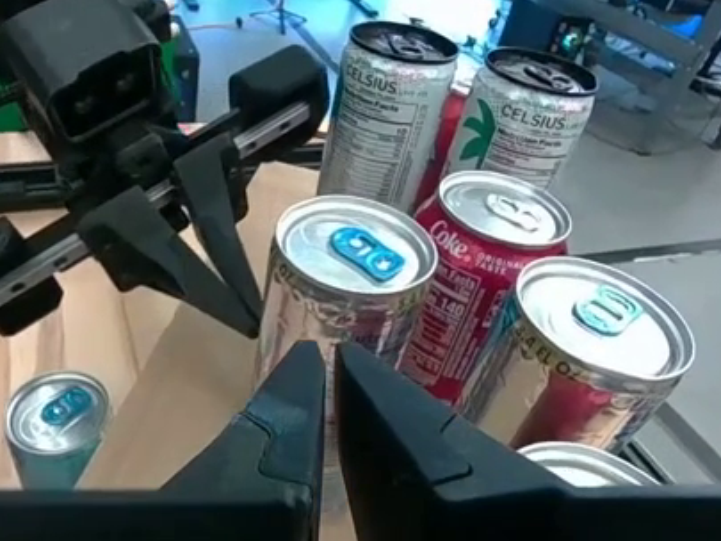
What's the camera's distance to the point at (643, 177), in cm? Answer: 296.3 cm
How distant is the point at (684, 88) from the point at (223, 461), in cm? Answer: 348.5 cm
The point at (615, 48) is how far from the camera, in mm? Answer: 3516 mm
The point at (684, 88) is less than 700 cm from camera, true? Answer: Yep
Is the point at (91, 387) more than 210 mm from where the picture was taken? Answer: Yep
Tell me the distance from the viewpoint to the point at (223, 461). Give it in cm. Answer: 6.2 cm
